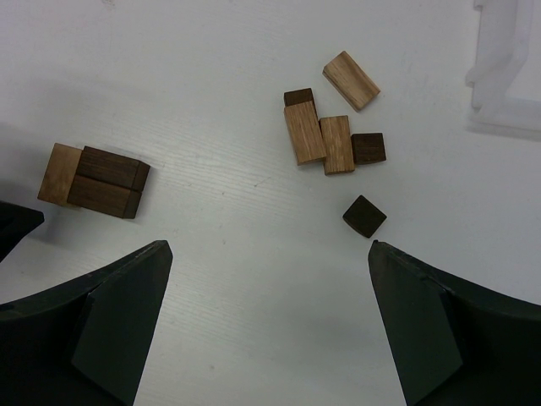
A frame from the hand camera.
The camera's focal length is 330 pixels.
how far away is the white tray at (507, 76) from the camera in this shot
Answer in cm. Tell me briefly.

Somewhere near 30.5 centimeters.

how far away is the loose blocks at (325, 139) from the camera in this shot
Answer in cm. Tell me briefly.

Somewhere near 34.6 centimeters.

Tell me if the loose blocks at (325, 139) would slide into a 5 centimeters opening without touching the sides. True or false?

True.

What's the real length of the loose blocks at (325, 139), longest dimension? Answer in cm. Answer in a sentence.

I'd say 5.9 centimeters.

